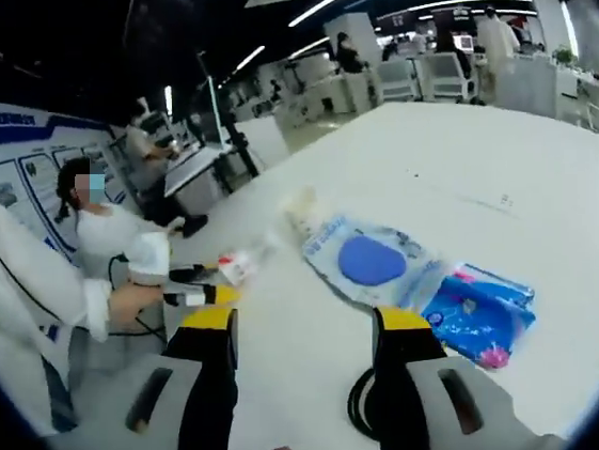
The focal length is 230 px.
Q: Depth to the surface at (355, 293), please.
A: about 273mm
Q: Distance of the cup at pixel (303, 210) from camera < 500mm? Return a boolean.
A: true
Q: Depth to the blue packet at pixel (479, 310), please.
A: about 176mm
Q: Need the farther of the bottle at pixel (245, 266) and the surface at (346, 207) from the camera.
A: the surface at (346, 207)
